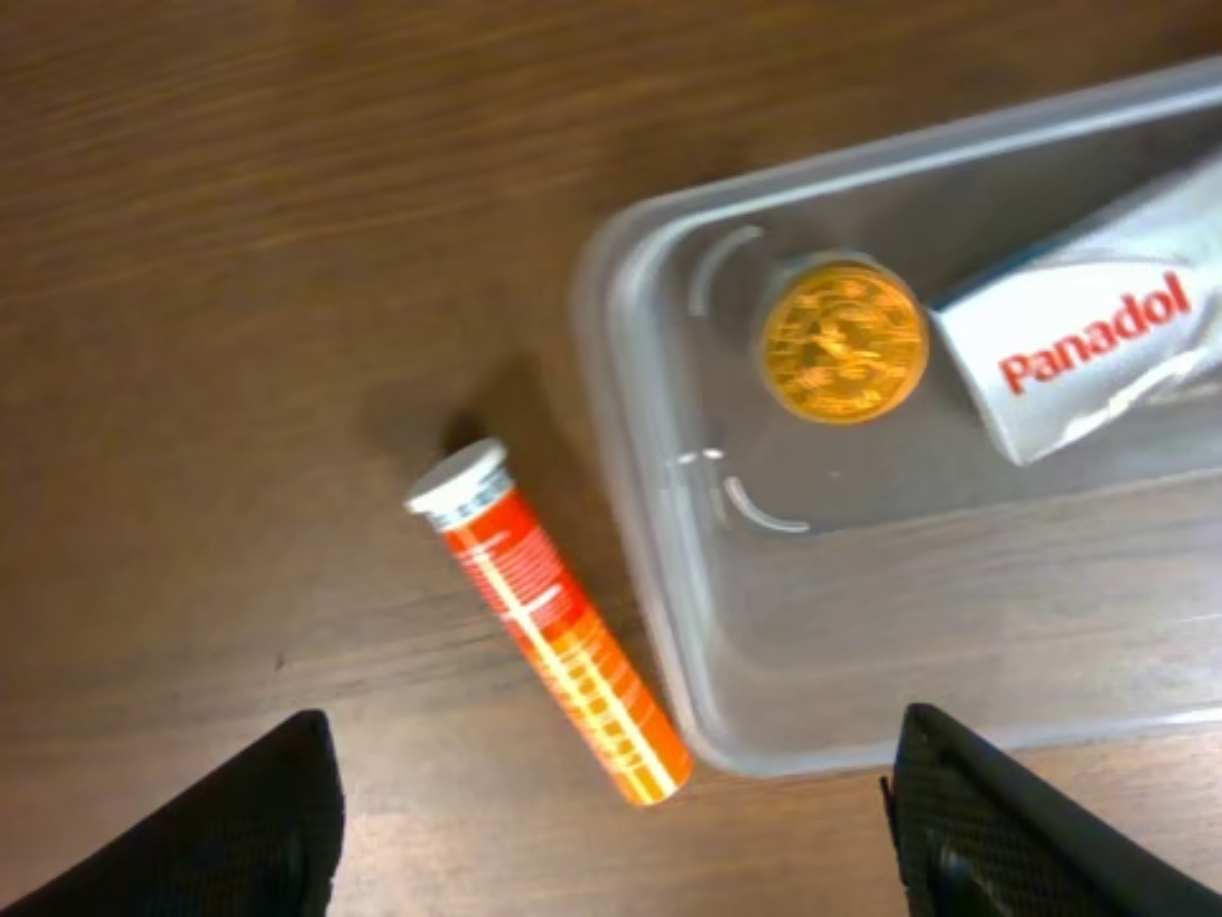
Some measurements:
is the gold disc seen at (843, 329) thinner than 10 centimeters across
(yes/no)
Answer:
Yes
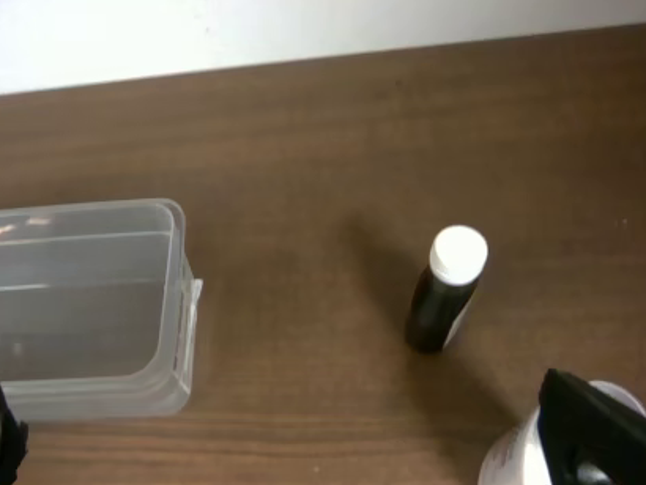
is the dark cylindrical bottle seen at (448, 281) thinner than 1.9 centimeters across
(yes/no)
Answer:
No
